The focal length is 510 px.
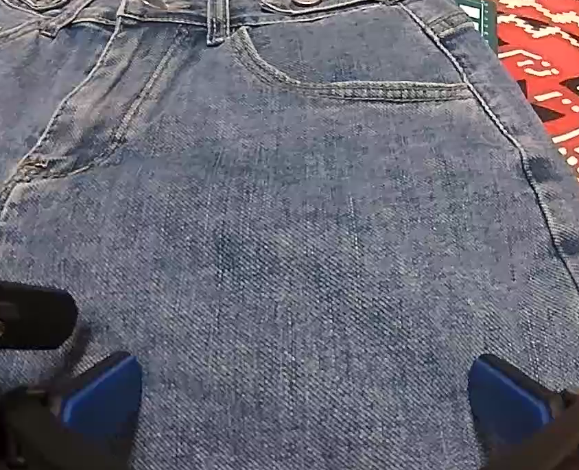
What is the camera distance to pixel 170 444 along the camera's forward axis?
0.136 metres

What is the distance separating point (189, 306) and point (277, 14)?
18.2cm

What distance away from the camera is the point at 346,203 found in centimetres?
18.2

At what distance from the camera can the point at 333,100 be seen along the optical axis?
0.715 ft

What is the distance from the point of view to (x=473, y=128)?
0.207 meters

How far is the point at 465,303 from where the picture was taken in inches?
6.29

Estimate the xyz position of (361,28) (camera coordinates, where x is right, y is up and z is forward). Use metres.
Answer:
(0.037, 0.109, 0.251)

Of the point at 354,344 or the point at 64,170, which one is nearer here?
the point at 354,344

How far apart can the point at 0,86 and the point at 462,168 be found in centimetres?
23.1

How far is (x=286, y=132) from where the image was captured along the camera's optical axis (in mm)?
207

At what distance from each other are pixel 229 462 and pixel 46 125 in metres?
0.168

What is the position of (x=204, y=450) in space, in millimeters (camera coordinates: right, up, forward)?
(-24, -61, 135)

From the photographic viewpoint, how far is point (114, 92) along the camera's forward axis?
22.1cm

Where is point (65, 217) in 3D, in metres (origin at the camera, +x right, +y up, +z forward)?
(-0.084, 0.007, 0.177)

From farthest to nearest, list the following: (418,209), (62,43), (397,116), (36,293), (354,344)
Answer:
(62,43)
(397,116)
(418,209)
(354,344)
(36,293)

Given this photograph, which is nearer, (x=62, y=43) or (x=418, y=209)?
(x=418, y=209)

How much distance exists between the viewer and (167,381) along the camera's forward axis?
14.5 centimetres

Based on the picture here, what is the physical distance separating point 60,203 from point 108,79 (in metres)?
0.076

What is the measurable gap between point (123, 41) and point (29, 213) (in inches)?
4.38

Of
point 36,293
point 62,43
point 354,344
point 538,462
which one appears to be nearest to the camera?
point 538,462

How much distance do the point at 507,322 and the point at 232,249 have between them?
0.095 metres

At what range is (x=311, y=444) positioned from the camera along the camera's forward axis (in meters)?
0.135

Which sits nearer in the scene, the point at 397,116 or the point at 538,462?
the point at 538,462
